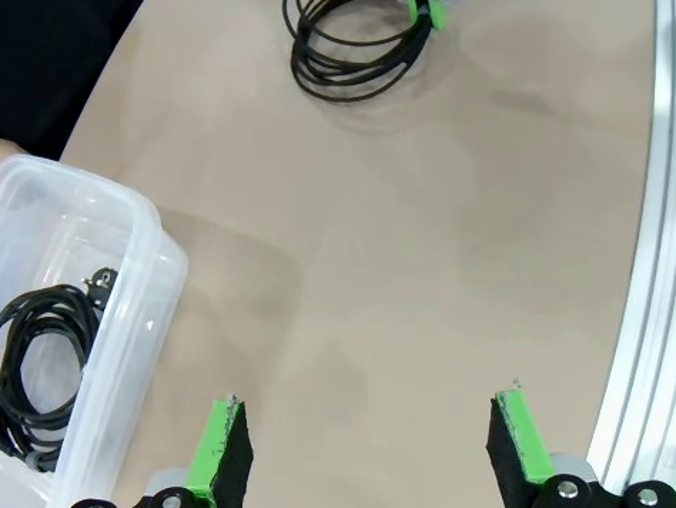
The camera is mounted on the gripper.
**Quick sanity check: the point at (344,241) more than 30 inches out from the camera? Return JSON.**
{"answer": false}

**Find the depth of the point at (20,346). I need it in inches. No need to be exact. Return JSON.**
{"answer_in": 17}

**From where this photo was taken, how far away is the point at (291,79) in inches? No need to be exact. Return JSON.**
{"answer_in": 20}

